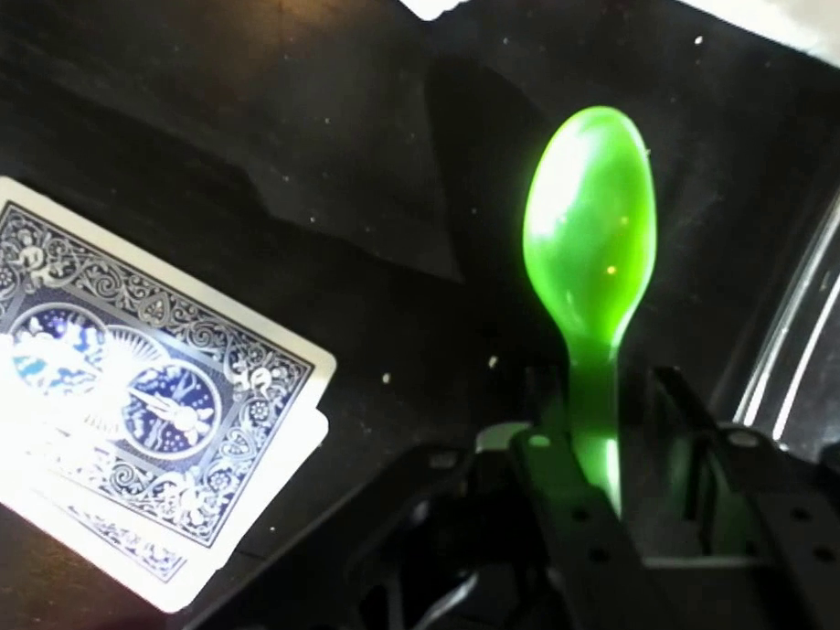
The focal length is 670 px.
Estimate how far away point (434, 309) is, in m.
0.171
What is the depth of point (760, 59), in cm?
16.9
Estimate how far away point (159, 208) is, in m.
0.161
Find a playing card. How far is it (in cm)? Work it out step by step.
Location: (122, 385)
Opposite edges: (52, 496), (176, 269)
Span in pixels = sqrt((176 - 52)**2 + (496 - 269)**2) = 259 px
Real span ~ 6.5 cm
Distance = focal length * real span / span in pixels = 670 * 6.5 / 259 = 16.8 cm
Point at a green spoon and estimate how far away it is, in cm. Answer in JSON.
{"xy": [590, 220], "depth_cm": 15.0}
